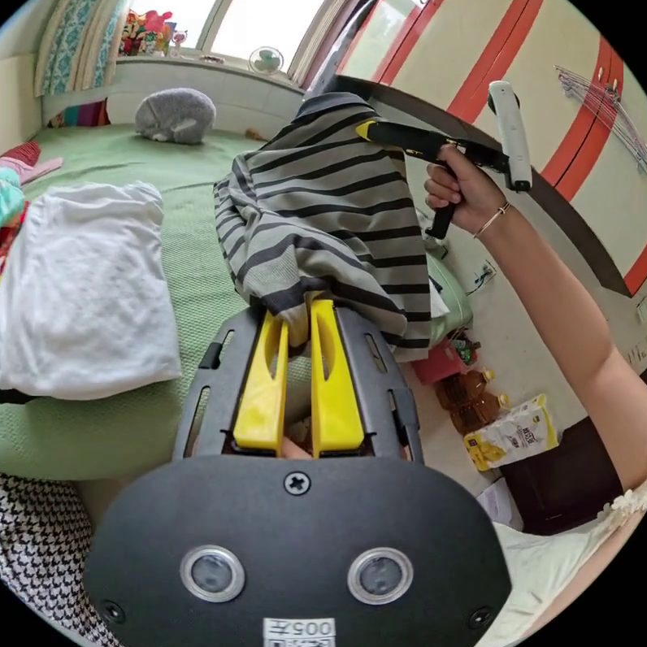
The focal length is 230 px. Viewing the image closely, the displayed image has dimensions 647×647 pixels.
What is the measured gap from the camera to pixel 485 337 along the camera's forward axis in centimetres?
110.6

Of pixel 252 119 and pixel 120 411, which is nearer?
pixel 120 411

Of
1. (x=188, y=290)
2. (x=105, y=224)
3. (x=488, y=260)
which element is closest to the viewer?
(x=105, y=224)

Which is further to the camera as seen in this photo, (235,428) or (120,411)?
(120,411)

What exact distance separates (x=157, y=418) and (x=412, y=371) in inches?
50.56

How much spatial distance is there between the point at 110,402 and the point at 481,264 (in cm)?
150.4

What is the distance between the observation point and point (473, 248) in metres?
1.078

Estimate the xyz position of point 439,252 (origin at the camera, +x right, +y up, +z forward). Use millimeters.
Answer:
(665, 392, 1176)

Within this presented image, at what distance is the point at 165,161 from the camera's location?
617 millimetres

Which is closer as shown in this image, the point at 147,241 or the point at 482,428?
the point at 147,241

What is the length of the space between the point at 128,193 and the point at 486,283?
145.9 cm

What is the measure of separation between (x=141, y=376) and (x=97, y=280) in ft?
0.484

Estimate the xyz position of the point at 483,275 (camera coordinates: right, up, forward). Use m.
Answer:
(0.877, 0.249, 1.066)

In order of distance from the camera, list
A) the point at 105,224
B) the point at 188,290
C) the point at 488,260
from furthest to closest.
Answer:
the point at 488,260
the point at 188,290
the point at 105,224

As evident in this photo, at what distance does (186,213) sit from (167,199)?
0.300 ft

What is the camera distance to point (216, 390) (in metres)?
0.072

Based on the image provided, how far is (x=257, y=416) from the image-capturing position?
0.225ft

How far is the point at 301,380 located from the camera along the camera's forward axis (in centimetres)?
37.4

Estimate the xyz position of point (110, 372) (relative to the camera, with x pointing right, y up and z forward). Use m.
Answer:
(-0.264, -0.066, 0.203)

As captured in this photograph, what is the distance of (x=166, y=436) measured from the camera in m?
0.273

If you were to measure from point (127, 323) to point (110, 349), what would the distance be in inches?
1.78

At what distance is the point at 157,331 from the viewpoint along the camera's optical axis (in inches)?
10.83

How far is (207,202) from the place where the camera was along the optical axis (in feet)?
1.834
